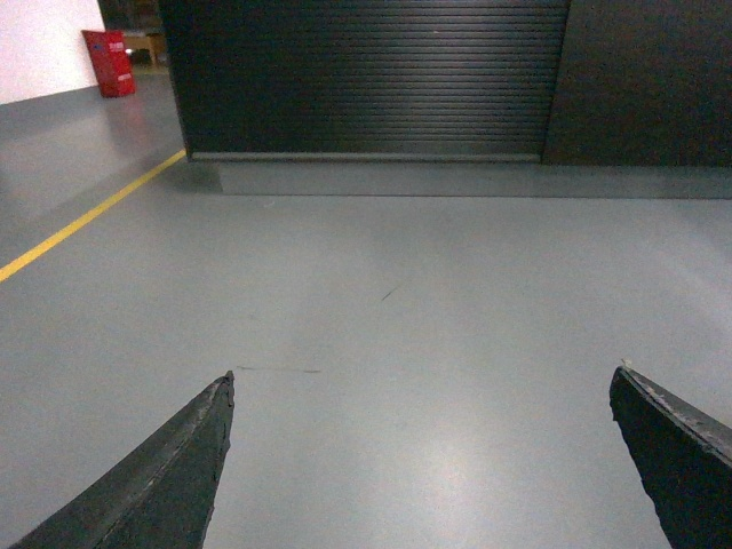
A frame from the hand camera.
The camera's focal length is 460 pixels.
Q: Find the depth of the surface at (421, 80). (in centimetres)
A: Approximately 160.3 centimetres.
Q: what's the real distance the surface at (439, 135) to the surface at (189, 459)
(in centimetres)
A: The distance is about 171.7 centimetres.
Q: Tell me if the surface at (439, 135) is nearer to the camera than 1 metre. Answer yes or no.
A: no
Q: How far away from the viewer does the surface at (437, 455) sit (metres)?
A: 0.789 metres.
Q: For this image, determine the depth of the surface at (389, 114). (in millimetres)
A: Looks like 1651 millimetres.
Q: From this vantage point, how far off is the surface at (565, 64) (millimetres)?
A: The depth is 1537 millimetres.
